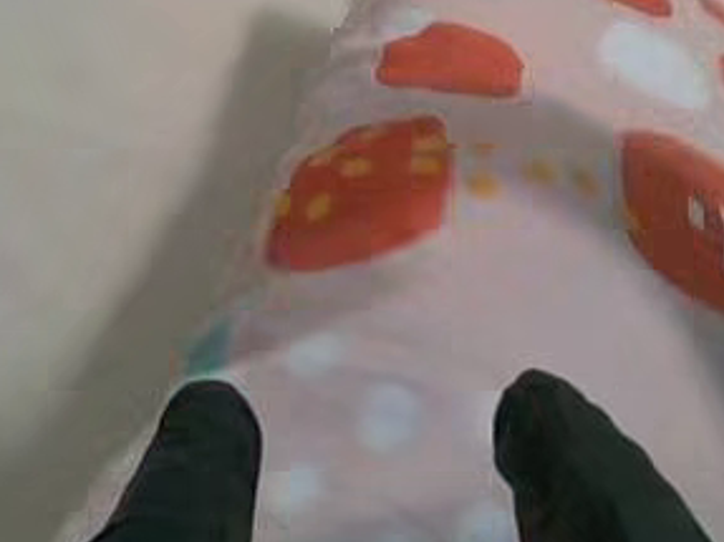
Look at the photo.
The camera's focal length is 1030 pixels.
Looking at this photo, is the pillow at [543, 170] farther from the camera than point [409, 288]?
Yes.

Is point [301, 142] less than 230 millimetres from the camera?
No.

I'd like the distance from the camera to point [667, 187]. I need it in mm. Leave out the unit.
345

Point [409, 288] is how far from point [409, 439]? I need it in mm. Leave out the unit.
48

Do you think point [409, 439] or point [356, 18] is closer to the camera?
point [409, 439]

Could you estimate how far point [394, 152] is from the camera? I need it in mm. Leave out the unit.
319

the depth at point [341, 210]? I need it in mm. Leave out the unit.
291

